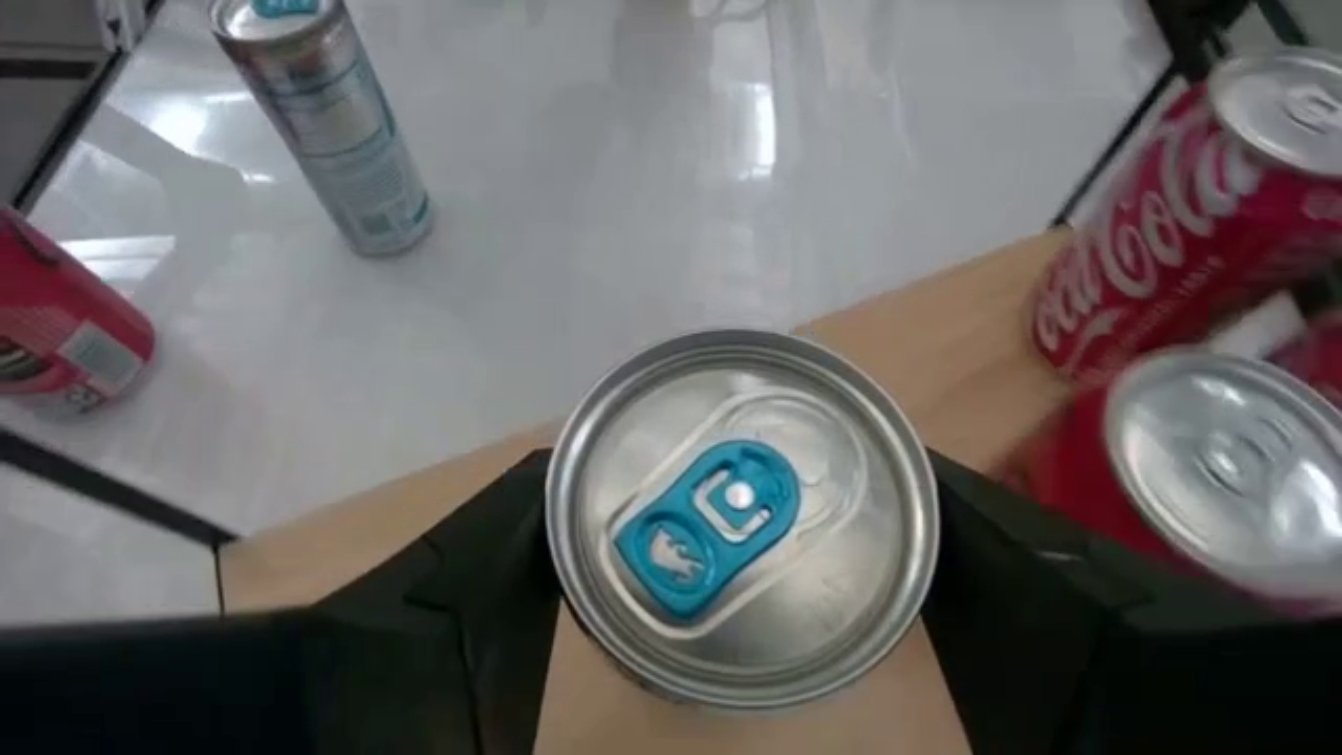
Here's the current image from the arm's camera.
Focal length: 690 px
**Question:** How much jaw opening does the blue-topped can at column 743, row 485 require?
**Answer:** 2.0 inches

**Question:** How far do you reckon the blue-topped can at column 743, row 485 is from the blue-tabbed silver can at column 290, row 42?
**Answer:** 11.2 inches

